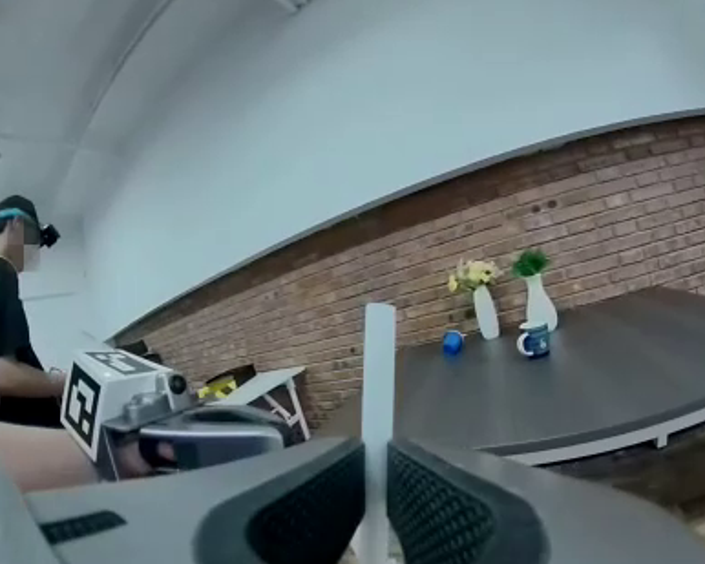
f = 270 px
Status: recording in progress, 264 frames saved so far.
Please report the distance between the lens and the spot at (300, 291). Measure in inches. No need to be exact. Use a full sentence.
Looking through the camera, the spot at (300, 291) is about 60 in away.
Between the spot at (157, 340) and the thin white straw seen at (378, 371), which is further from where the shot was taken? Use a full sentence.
Of the pair the thin white straw seen at (378, 371) and the spot at (157, 340), the one farther out is the spot at (157, 340).
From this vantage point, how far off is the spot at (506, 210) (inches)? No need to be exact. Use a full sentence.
The distance from the camera to the spot at (506, 210) is 41 in.
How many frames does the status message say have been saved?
The status message says 264 frames have been saved.
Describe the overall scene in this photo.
A gripper in the foreground holds a thin white stick upright between its dark textured jaws. Beyond it, a dark table carries two white vases with flowers and greenery, a blue mug and a small blue object, in front of a brick wall with a white upper section. At the left, a person in a dark top and cap stands near another device with a black-and-white marker on it.
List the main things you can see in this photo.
A gripper, a white stick, two white vases with flowers and greenery, a blue mug, a small blue object, a dark table, a brick wall, a person and a device with a black-and-white marker are in view.
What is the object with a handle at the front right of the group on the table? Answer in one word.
Mug
